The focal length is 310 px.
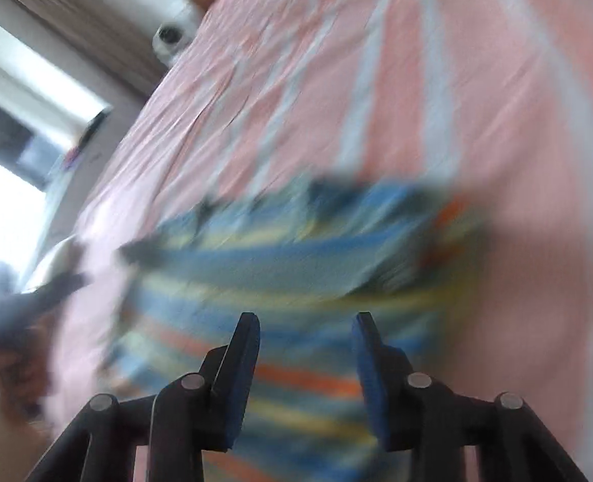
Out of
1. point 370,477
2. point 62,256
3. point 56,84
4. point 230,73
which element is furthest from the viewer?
point 56,84

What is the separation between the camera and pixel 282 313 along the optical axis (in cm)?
21.8

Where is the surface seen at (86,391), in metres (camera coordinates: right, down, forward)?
(-0.343, 0.244, 0.382)

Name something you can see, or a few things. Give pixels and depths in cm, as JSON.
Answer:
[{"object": "shirt", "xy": [299, 278], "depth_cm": 22.2}]

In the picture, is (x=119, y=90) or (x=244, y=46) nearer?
(x=244, y=46)

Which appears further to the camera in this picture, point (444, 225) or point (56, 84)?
point (56, 84)

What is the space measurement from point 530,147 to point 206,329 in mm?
287

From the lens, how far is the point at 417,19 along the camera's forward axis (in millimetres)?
287

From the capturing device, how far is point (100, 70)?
174.7 centimetres

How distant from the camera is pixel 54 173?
218.8 centimetres

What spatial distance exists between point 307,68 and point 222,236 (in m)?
0.254

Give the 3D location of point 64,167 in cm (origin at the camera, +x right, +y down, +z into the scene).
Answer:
(-201.5, -63.1, 212.1)

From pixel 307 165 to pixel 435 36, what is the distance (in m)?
0.201

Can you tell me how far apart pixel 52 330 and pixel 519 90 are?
989mm

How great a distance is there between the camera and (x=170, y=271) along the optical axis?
349 mm

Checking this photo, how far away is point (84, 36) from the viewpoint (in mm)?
1486

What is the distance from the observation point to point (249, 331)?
0.110m

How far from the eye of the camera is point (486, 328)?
0.136 meters
